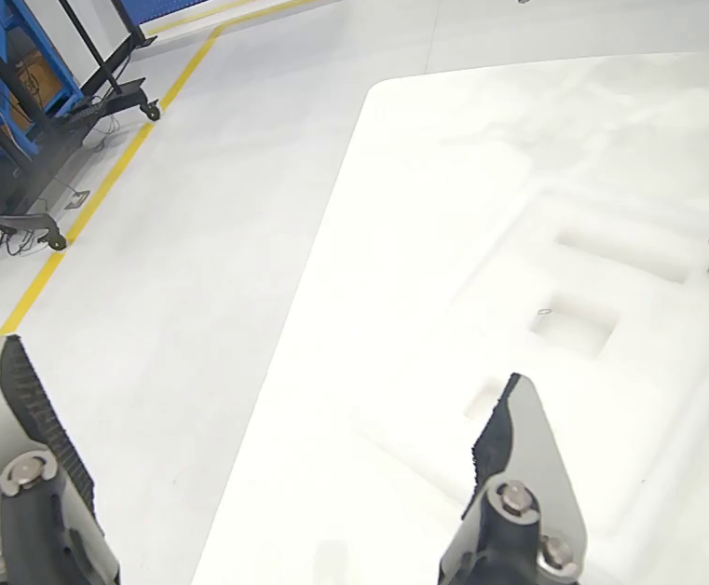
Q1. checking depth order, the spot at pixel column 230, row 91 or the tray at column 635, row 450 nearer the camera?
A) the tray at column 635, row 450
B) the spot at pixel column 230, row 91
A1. A)

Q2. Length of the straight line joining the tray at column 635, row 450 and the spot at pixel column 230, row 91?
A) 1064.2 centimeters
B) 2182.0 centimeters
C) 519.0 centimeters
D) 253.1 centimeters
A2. D)

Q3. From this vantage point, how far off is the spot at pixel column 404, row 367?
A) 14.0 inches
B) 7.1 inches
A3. A)

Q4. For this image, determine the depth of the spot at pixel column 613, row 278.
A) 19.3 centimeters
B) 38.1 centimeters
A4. B)

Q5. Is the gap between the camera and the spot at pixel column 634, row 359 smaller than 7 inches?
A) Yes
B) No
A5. B)

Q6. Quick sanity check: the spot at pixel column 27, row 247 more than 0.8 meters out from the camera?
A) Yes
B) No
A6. A)

